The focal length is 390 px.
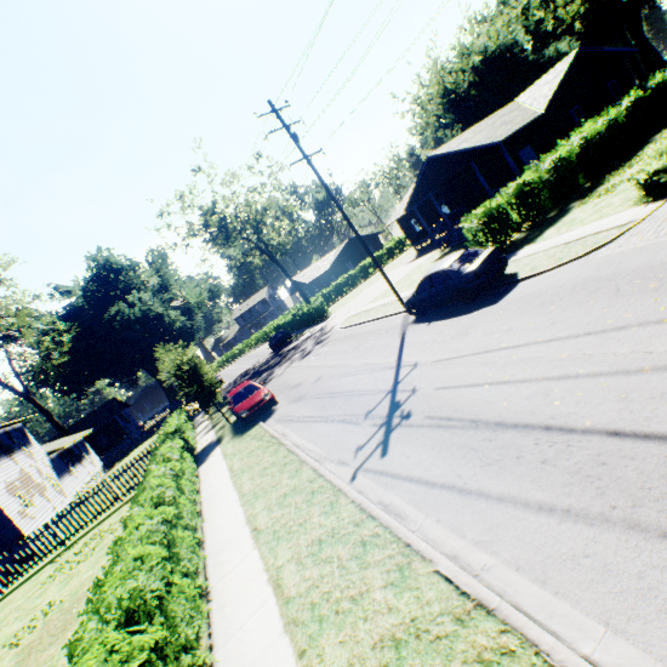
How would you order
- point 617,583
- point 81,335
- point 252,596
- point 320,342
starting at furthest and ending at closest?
point 81,335 > point 320,342 > point 252,596 > point 617,583

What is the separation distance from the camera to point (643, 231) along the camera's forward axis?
397 inches

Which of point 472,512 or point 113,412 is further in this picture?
point 113,412

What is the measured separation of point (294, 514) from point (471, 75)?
6147cm

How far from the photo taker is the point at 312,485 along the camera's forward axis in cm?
883

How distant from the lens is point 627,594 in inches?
136

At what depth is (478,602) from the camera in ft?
13.4

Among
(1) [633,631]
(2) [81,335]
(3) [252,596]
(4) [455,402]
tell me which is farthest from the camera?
(2) [81,335]

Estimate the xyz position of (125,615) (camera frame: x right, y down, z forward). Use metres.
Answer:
(-2.73, 3.70, 5.18)

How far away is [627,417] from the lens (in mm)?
5123

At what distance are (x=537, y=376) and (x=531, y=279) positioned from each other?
6.10 m

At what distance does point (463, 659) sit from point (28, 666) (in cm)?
1218

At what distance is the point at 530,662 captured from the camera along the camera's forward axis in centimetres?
335

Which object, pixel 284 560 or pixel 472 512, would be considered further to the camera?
pixel 284 560

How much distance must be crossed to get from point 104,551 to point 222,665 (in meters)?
12.3

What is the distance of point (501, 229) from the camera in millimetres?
17672

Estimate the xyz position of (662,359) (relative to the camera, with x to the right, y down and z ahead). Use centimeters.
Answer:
(481, 38, 564)

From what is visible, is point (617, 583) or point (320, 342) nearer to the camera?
point (617, 583)

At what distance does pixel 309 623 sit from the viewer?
528 cm

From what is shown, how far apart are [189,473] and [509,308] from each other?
12.3 m

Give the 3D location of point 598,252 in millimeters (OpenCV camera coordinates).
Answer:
(7369, -2248, 10707)

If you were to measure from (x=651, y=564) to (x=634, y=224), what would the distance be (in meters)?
10.4

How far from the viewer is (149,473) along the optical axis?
44.6 ft
